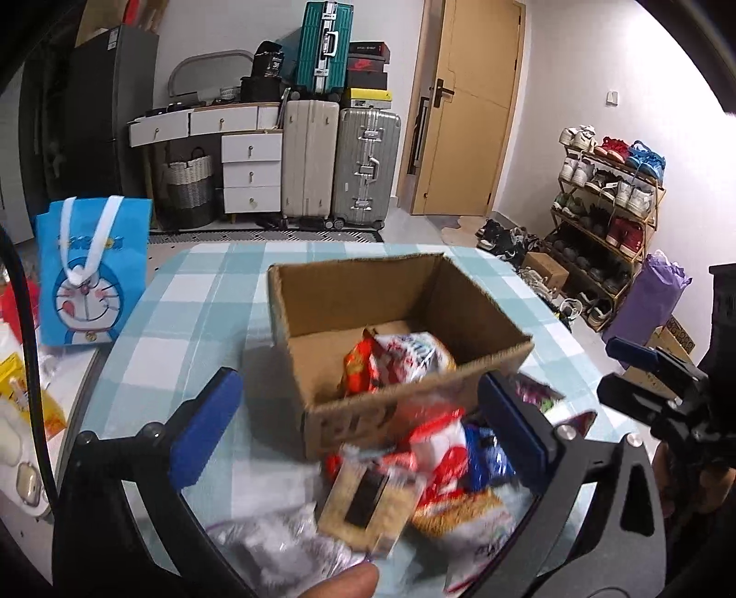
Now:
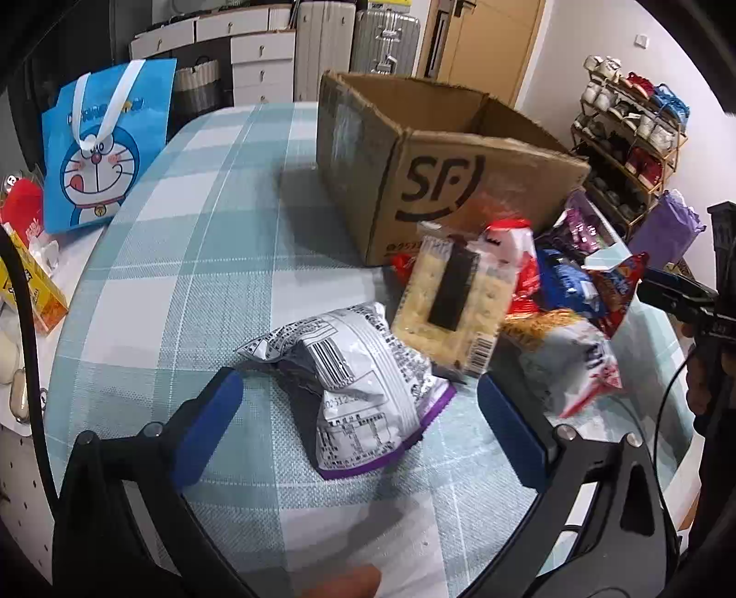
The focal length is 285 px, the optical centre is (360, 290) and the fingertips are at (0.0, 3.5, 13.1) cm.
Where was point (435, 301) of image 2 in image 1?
[349, 509]
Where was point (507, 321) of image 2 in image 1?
[414, 518]
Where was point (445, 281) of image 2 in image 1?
[357, 497]
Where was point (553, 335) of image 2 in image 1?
[450, 534]
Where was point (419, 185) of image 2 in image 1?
[334, 428]
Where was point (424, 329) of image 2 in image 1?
[341, 525]
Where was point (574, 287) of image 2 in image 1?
[499, 469]
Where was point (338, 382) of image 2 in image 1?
[269, 567]
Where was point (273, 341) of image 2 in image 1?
[228, 536]
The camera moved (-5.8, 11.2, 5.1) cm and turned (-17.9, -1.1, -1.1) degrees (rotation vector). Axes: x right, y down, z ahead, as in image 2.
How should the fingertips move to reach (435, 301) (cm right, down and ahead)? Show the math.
Match in image 1: (349, 509)
Lens distortion: too large to triangulate
Depth by eye: about 18.6 cm
Right of the camera: about 5.1 cm
Down from the camera: about 0.7 cm
Offset = (right, down, depth) - fingertips = (5.1, 0.7, 18.6) - (0.0, 3.5, 13.1) = (5.1, -2.8, 5.5) cm
If I closed now, would that point be between the fingertips? no
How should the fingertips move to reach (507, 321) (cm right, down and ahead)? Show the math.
Match in image 1: (414, 518)
Lens distortion: noticeable, but triangulation still works here
Corrected for the turn = (414, 518) rotated by (17.9, 1.1, 1.1) degrees = (407, 399)
Parallax in x = 407 - 507 = -100 px
Pixels from centre = 407 - 360 = 47 px
Depth = (focal length * move right - pixels from centre * move ahead) / parallax = (285 * (-5.8) - 47 * 5.1) / (-100) = (-1653 - 239.7) / (-100) = -1892.7 / (-100) = 18.9 cm
Right of the camera: about 10.8 cm
Down from the camera: about 2.2 cm
Offset = (right, down, depth) - fingertips = (10.8, 2.2, 18.9) - (0.0, 3.5, 13.1) = (10.8, -1.3, 5.8) cm
If I closed now, would that point be between the fingertips? no
